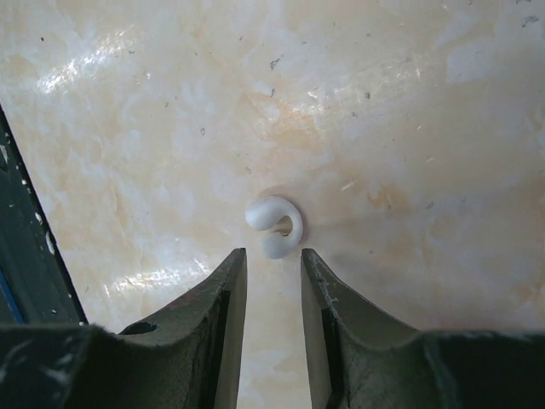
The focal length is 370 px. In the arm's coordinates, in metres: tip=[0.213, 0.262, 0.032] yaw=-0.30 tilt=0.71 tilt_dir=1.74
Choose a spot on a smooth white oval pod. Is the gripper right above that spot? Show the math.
Smooth white oval pod: at (272, 208)
Where the gripper would land: (288, 244)
Offset right in the picture: about -0.007 m
Offset up in the picture: about 0.017 m
Picture right, in the arm's axes = (cos(yaw), sin(yaw)) = (cos(-0.30), sin(-0.30)) = (0.955, -0.296)
Picture up, in the arm's axes = (-sin(yaw), cos(yaw)) = (0.296, 0.955)
Move = offset right * picture right + offset up * picture up = -0.007 * (0.955, -0.296) + 0.017 * (0.296, 0.955) = (-0.002, 0.018) m
Goal = tip + move = (0.213, 0.262) + (-0.002, 0.018) = (0.211, 0.280) m
Distance to move = sqrt((-0.002)^2 + 0.018^2) = 0.018 m
Lined up (within 0.02 m)? 0.018 < 0.02, so yes
